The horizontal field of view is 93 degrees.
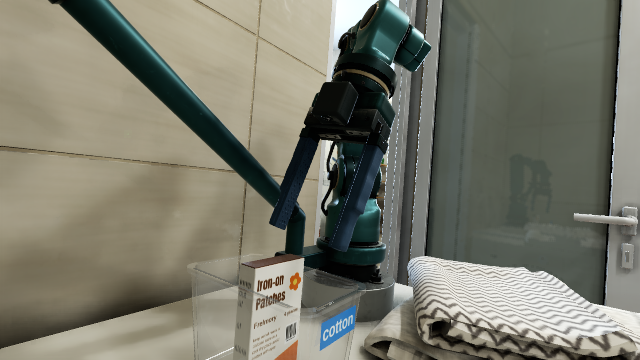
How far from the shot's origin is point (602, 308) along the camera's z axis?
0.442m

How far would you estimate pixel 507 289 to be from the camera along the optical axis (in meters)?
0.416

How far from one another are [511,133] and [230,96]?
100.7 cm

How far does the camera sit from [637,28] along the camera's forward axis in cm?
88.3

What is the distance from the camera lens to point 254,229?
607 mm

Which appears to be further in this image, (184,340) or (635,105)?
(635,105)

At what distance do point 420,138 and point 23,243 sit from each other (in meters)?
1.241

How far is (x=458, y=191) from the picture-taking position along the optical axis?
3.915 ft

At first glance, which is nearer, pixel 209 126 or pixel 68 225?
pixel 209 126

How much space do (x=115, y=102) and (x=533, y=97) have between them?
3.992 ft

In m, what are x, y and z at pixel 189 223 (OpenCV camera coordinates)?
(-0.213, 0.071, 0.495)

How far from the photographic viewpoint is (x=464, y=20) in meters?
1.222

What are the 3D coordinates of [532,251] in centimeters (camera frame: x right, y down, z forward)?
(71.8, 24.2, 102.6)

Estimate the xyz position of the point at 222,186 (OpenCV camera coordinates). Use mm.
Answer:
(-174, 12, 542)

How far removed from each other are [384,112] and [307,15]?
535 mm

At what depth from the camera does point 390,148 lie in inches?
54.57

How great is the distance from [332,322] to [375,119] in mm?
174

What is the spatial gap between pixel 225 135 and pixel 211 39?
301 millimetres

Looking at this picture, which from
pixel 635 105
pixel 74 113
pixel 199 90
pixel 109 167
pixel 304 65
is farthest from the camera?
pixel 635 105

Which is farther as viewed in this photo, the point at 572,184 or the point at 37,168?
the point at 572,184

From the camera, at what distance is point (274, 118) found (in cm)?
63.7

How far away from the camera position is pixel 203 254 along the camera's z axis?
51.8 cm

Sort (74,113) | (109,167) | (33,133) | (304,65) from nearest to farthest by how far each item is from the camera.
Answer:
1. (33,133)
2. (74,113)
3. (109,167)
4. (304,65)
